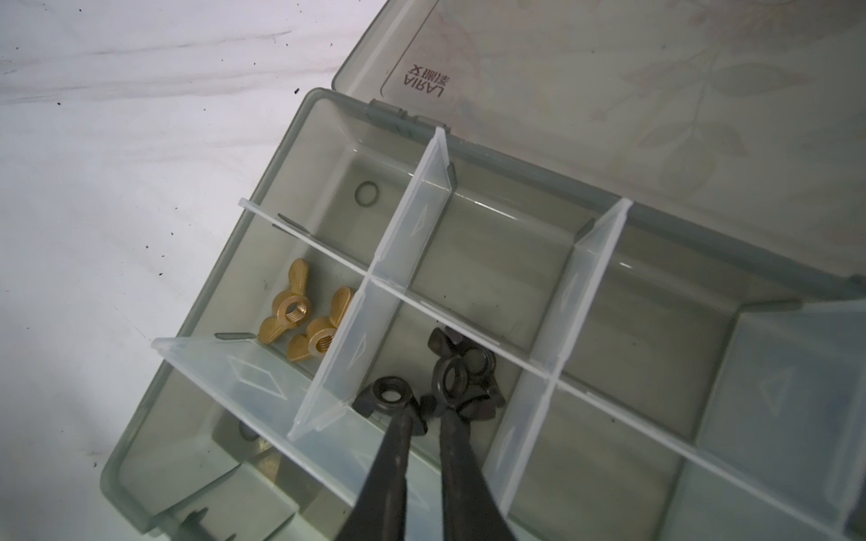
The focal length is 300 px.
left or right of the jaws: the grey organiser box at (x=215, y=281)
Left

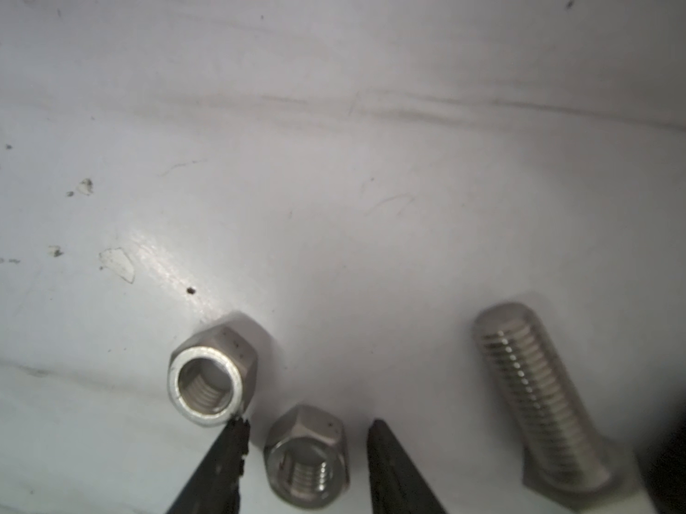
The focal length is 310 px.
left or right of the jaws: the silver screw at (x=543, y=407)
Right

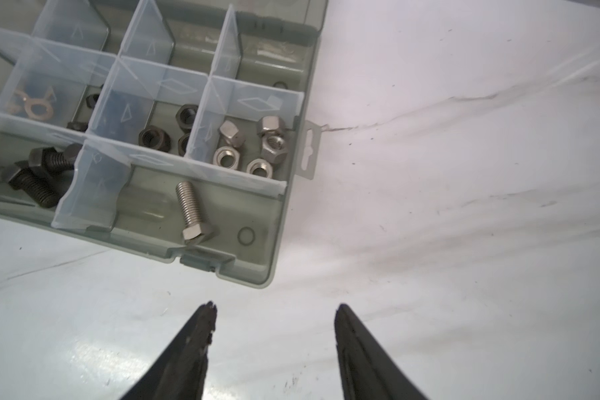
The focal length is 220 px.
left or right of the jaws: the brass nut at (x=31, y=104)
Left

